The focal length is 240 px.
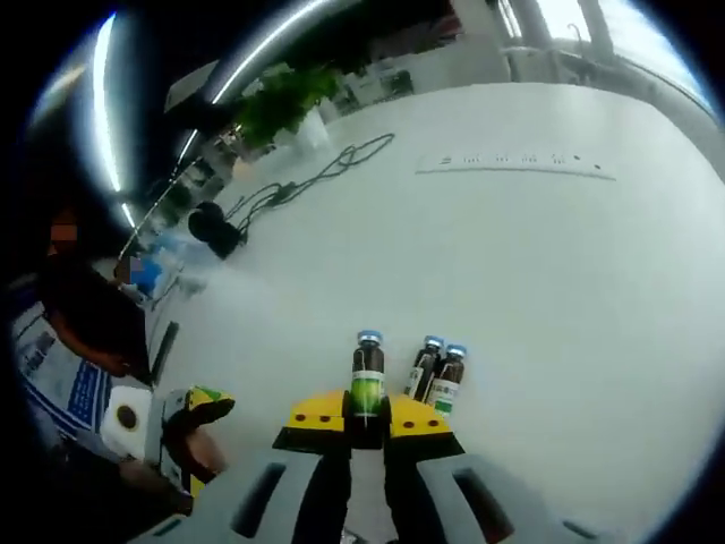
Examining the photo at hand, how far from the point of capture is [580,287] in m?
0.140

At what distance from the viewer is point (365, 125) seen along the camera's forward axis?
0.613 metres

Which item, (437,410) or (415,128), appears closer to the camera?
(437,410)

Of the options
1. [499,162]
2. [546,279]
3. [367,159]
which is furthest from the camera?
[367,159]

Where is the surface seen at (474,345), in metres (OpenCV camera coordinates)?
(0.072, 0.048, 0.160)

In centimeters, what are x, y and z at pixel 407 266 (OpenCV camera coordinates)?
(3.0, -1.2, 23.0)

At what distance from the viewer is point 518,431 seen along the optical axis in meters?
0.110

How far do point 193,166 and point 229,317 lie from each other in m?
5.411

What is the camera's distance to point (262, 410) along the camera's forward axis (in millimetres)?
199

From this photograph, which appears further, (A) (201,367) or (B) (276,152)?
(B) (276,152)

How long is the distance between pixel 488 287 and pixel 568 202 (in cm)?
14.2

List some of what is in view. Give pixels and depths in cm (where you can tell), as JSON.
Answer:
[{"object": "potted plant", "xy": [283, 102], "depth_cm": 50.0}, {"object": "dark medicine bottle", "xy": [367, 380], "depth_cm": 10.7}, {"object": "black cable", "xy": [316, 176]}, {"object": "long clear strip", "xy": [515, 164]}]

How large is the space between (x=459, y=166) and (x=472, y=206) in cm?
9.5

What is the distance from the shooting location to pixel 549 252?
0.170 m

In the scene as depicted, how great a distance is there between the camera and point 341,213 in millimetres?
343

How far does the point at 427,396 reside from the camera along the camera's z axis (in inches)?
5.61

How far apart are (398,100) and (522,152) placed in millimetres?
658

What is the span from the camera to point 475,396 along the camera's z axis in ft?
0.454
